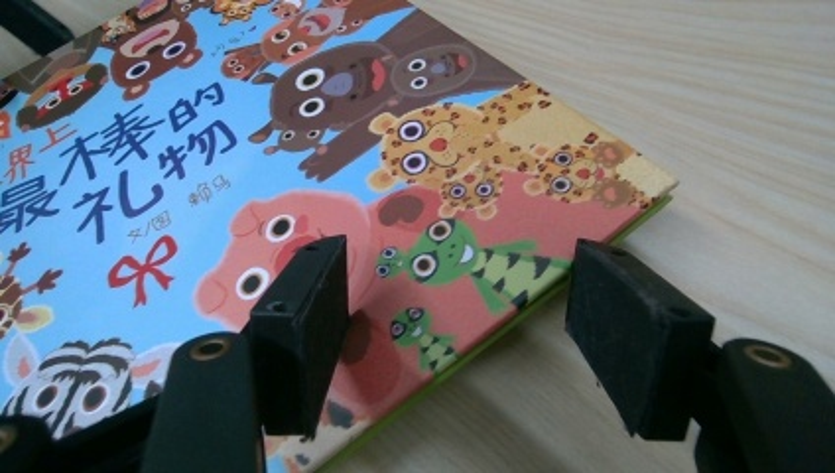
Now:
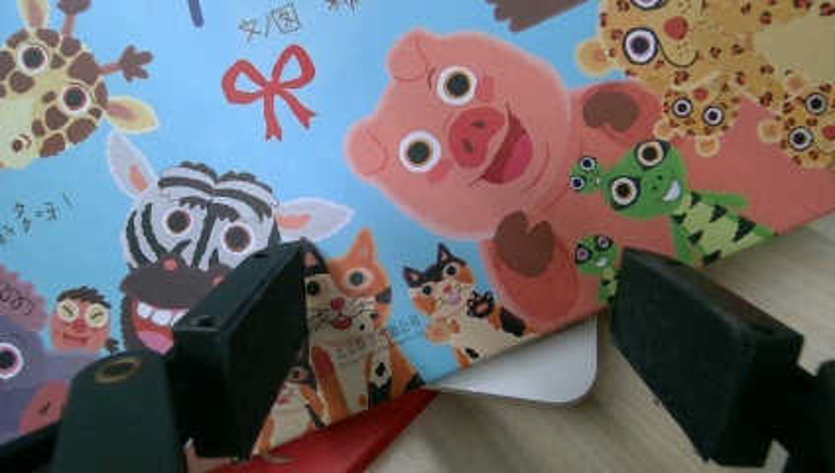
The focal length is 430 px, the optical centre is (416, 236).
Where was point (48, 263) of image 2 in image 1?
out of view
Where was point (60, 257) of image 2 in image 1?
out of view
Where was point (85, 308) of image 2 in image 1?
out of view
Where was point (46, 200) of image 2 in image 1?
out of view
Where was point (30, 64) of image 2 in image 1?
out of view
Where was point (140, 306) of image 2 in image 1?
out of view
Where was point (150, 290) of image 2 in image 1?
out of view
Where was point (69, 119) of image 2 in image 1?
out of view
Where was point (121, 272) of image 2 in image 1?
out of view
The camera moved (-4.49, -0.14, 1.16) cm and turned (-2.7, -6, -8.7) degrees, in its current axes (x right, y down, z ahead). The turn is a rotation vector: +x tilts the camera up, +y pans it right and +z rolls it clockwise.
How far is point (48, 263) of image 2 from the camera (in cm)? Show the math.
Same point in image 1: out of view, so can't triangulate
Depth by eye ≈ 9.8 cm
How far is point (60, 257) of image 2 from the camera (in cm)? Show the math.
Same point in image 1: out of view, so can't triangulate
Depth by eye ≈ 9.8 cm
